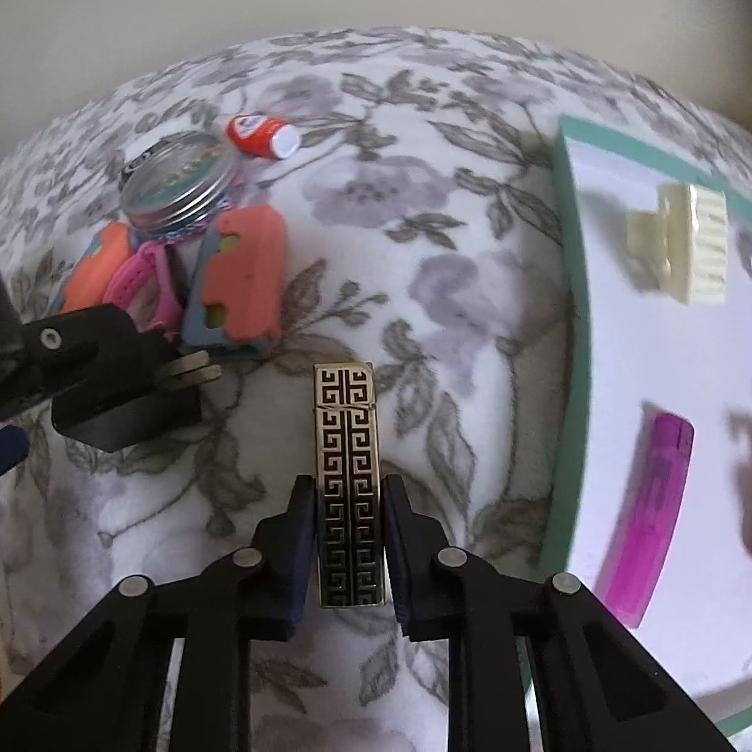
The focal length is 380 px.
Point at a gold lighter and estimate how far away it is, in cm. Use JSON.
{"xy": [346, 446], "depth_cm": 11.9}
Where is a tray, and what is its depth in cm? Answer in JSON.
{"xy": [656, 341], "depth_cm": 12.1}
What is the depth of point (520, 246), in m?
0.149
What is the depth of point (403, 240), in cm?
15.8
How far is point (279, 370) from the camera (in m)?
0.147
